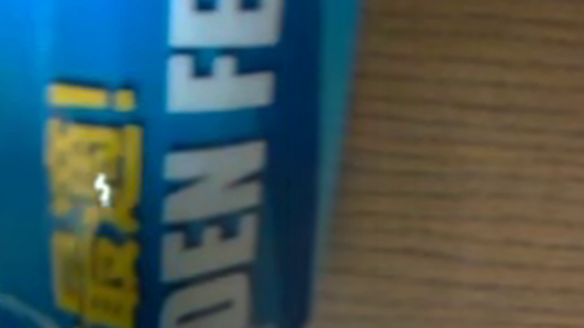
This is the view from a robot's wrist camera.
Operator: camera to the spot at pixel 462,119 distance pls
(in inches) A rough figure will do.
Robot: 6 in
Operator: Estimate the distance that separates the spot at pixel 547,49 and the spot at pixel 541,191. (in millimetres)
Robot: 32 mm
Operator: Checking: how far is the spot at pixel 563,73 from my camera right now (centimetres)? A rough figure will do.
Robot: 16 cm
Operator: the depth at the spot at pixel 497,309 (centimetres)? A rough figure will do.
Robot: 18 cm
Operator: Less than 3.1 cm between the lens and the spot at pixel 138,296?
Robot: no
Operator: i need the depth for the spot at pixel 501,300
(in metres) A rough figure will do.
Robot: 0.18 m
